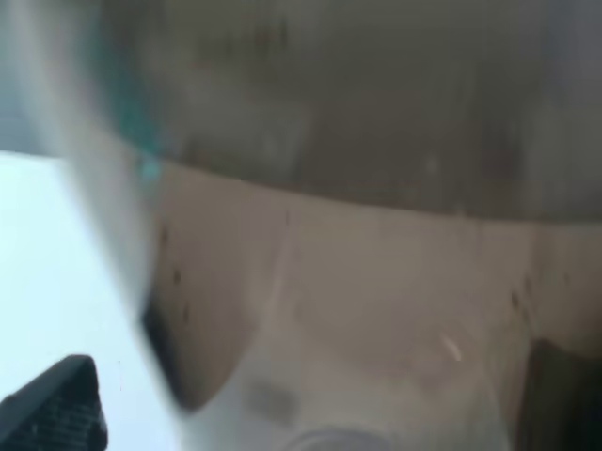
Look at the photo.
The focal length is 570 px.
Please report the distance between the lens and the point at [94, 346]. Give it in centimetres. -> About 24.1 centimeters from the camera.
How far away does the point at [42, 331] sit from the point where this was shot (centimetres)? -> Roughly 24.3 centimeters from the viewpoint.
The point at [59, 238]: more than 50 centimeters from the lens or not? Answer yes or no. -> no
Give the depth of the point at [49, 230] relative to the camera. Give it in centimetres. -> About 26.3 centimeters from the camera.
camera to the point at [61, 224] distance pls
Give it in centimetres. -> Estimated at 26.4 centimeters.
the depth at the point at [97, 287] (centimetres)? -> Looks like 25.9 centimeters.
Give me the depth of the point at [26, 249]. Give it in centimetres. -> The camera is 26.1 centimeters from the point at [26, 249].
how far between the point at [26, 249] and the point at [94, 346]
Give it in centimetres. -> Approximately 5.8 centimeters.
